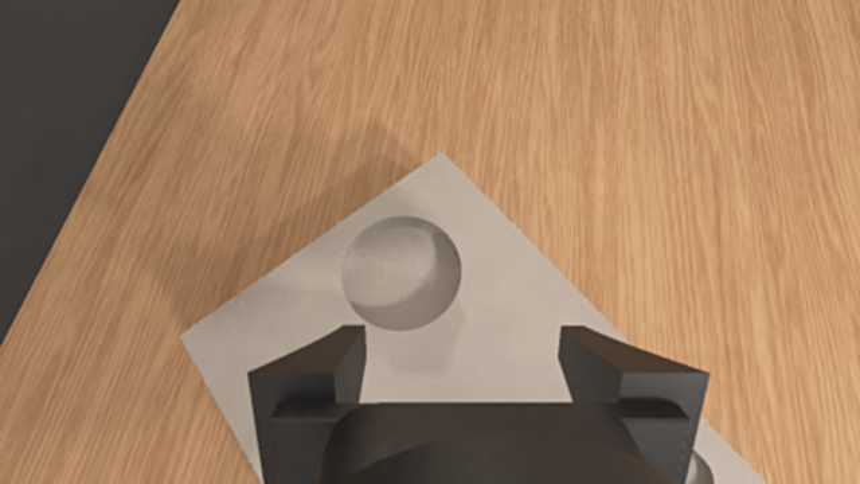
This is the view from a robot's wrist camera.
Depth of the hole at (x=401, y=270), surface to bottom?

1.3 centimeters

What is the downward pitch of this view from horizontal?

68°

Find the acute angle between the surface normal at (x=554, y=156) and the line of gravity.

0°

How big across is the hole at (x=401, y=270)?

5.4 centimeters

